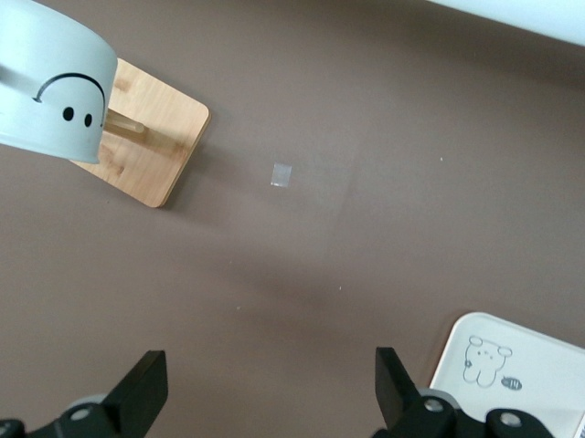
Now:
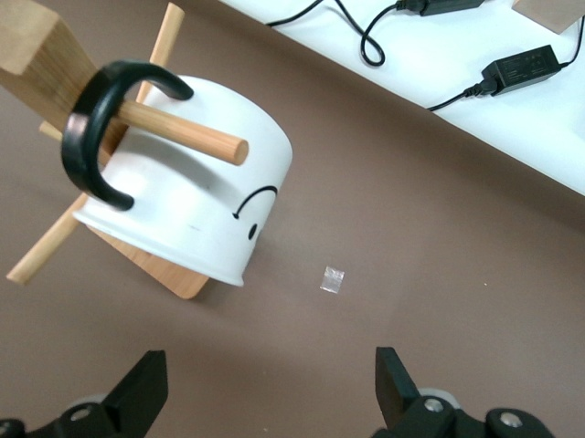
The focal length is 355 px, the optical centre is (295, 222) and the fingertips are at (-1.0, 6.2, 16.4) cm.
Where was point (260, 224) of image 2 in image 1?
[79, 108]
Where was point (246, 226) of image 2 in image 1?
[56, 109]
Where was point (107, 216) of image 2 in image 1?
out of view
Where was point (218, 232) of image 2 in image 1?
[21, 113]
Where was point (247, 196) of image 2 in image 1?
[43, 83]
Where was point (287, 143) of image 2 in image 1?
[85, 33]
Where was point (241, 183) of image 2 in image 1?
[32, 72]
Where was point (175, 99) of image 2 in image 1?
out of view
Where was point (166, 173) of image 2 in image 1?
out of view
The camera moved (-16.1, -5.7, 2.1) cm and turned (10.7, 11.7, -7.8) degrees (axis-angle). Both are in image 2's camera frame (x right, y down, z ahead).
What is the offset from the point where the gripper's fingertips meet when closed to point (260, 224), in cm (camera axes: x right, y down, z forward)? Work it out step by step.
In image 1: (79, 108)
Lens distortion: small
Corrected for the turn = (79, 108) rotated by (-10.7, -11.7, 7.8) degrees = (-4, 130)
Disparity in x = -4 - 260 = -264 px
Pixels from centre = -4 - 295 = -299 px
Depth = (focal length * move right - pixels from centre * move ahead) / disparity = (355 * (-16.1) - (-299) * 2.1) / (-264) = (-5715.5 - (-627.9)) / (-264) = -5087.6 / (-264) = 19.3 cm
Right of the camera = (x - centre x) * depth / focal length = (260 - 295) * 19.3 / 355 = -1.9 cm
Down from the camera = (y - centre y) * depth / focal length = (224 - 222) * 19.3 / 355 = 0.1 cm
From the fingertips = (right, down, depth) - fingertips = (-1.9, 0.1, 19.3) - (-1.0, 6.2, 16.4) = (-0.9, -6.1, 2.9) cm
Would the fingertips close on that exact spot? no
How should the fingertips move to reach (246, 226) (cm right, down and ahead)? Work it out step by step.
In image 1: (56, 109)
Lens distortion: small
Corrected for the turn = (56, 109) rotated by (-10.7, -11.7, 7.8) degrees = (-33, 126)
Disparity in x = -33 - 246 = -279 px
Pixels from centre = -33 - 295 = -328 px
Depth = (focal length * move right - pixels from centre * move ahead) / disparity = (355 * (-16.1) - (-328) * 2.1) / (-279) = (-5715.5 - (-688.8)) / (-279) = -5026.7 / (-279) = 18.0 cm
Right of the camera = (x - centre x) * depth / focal length = (246 - 295) * 18.0 / 355 = -2.5 cm
Down from the camera = (y - centre y) * depth / focal length = (226 - 222) * 18.0 / 355 = 0.2 cm
From the fingertips = (right, down, depth) - fingertips = (-2.5, 0.2, 18.0) - (-1.0, 6.2, 16.4) = (-1.5, -6.0, 1.6) cm
Would the fingertips close on that exact spot? no
